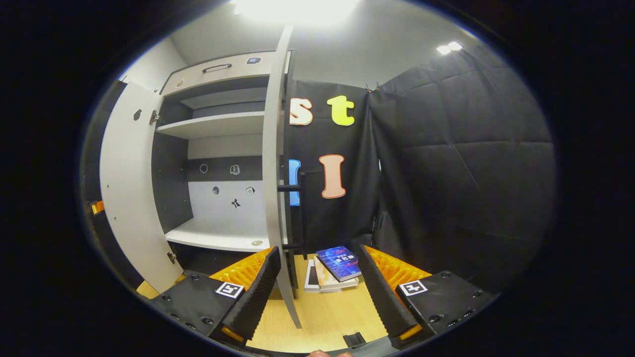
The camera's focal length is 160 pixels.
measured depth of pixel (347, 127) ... 104 centimetres.
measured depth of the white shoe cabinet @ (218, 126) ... 39 centimetres.
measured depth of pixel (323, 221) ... 104 centimetres.
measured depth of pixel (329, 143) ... 101 centimetres.
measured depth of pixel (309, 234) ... 102 centimetres.
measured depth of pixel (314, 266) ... 72 centimetres.
